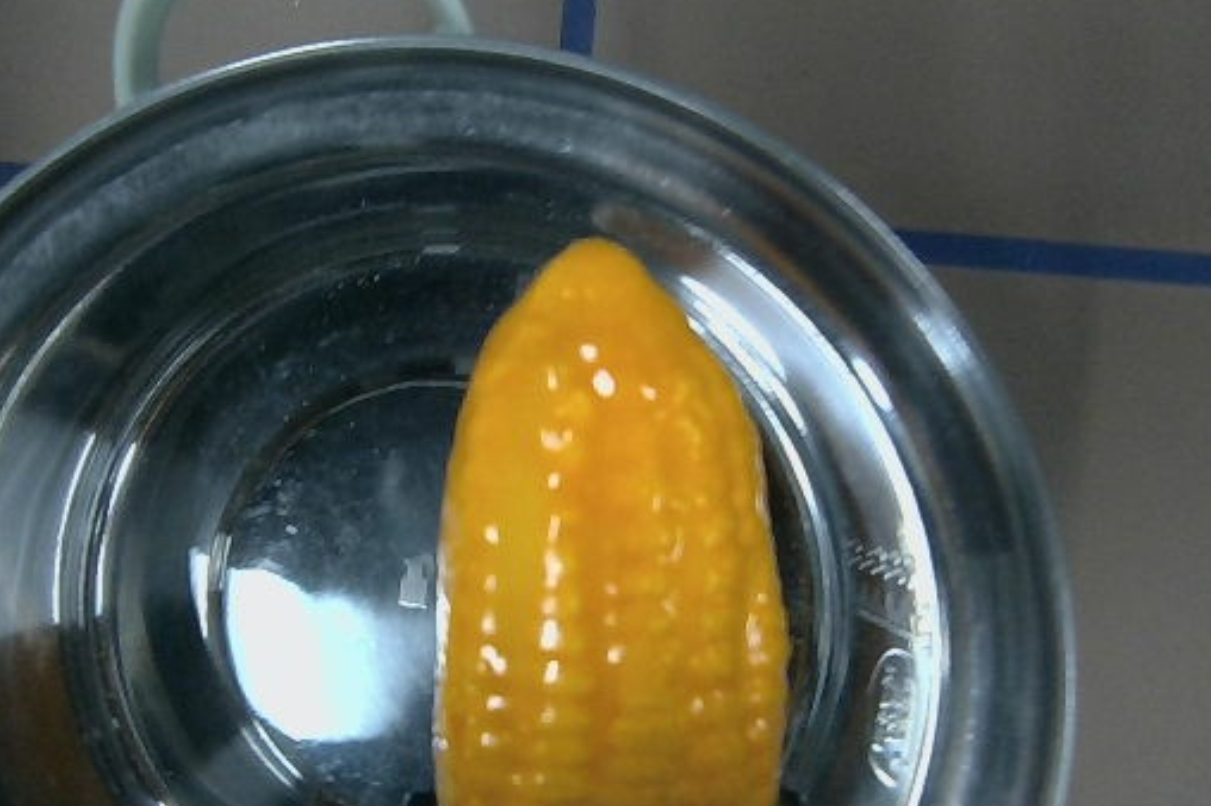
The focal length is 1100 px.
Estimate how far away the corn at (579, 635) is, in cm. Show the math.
Real size ≈ 4.5 cm
Opposite edges: (442, 635), (785, 635)
Size in pixels = 785 - 442 = 343 px
Distance = focal length × real size / size in pixels = 1100 × 4.5 / 343 = 14.4 cm
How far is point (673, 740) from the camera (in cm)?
13.3
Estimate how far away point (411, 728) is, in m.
0.302
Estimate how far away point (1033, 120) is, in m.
0.331
